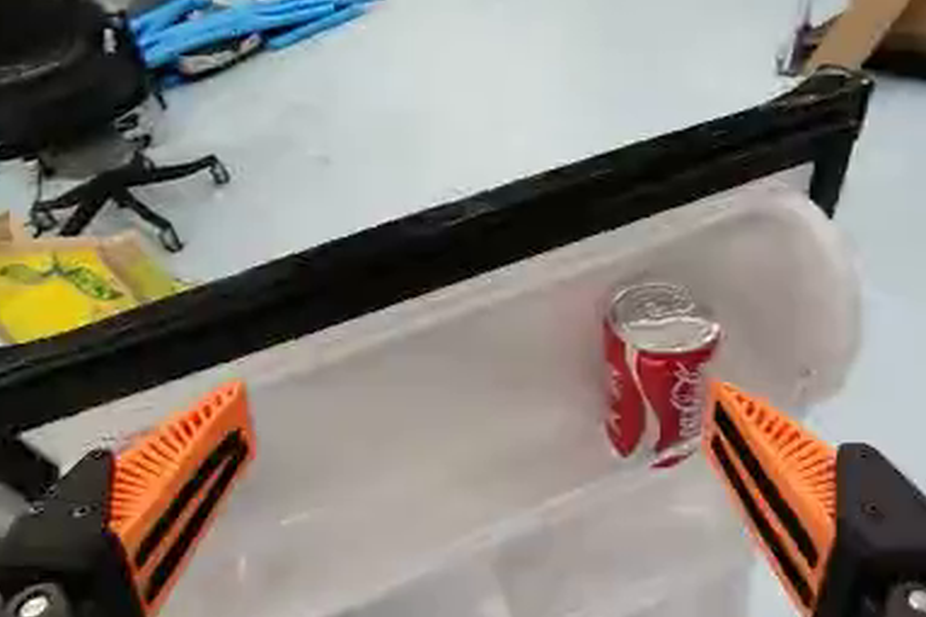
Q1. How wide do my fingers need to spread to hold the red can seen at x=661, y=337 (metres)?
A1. 0.047 metres.

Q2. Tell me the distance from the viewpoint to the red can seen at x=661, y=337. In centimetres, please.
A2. 28.0 centimetres.

